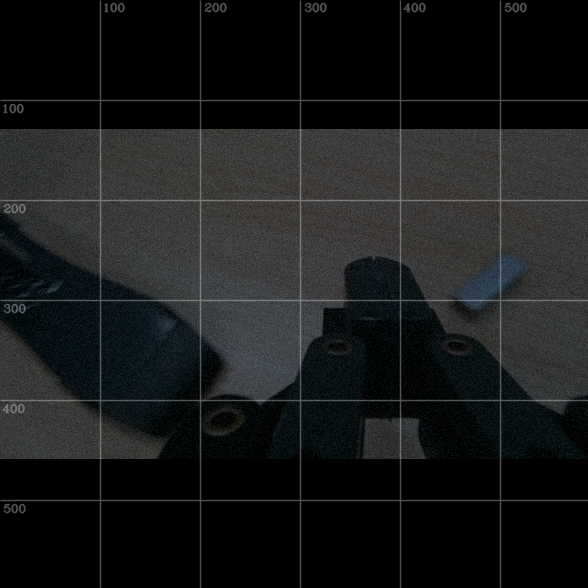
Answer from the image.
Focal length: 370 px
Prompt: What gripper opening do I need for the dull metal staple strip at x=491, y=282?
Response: 1.3 cm

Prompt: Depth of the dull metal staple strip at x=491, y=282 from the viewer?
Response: 16.1 cm

